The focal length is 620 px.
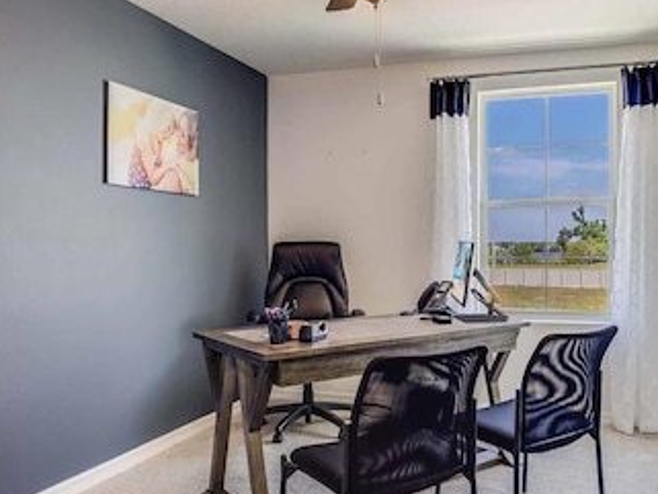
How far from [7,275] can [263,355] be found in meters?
1.25

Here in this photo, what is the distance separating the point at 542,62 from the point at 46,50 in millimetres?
2981

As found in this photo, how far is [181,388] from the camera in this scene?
155 inches

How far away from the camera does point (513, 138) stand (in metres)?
4.24

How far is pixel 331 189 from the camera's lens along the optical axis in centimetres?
469

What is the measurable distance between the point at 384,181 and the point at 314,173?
1.84ft

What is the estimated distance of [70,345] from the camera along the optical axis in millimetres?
3135

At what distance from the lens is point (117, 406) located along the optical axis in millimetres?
3420

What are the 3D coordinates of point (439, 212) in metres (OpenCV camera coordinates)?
(0.78, -0.25, 4.22)

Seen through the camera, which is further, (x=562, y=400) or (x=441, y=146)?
(x=441, y=146)

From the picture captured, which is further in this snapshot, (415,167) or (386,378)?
(415,167)

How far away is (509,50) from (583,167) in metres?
0.94

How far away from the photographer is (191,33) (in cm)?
394

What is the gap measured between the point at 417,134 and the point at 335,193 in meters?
0.77

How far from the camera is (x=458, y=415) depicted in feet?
6.91

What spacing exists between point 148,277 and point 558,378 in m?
2.34

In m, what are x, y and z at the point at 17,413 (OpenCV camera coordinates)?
(-1.35, 0.72, 2.85)

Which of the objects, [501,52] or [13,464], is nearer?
[13,464]

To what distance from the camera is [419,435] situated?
2044 millimetres

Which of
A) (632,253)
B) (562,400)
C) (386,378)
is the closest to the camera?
(386,378)

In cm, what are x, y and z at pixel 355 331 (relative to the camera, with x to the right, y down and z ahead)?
(13, 39, 285)

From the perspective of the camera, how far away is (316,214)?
15.5ft

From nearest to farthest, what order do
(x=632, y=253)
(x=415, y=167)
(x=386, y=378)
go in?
(x=386, y=378), (x=632, y=253), (x=415, y=167)
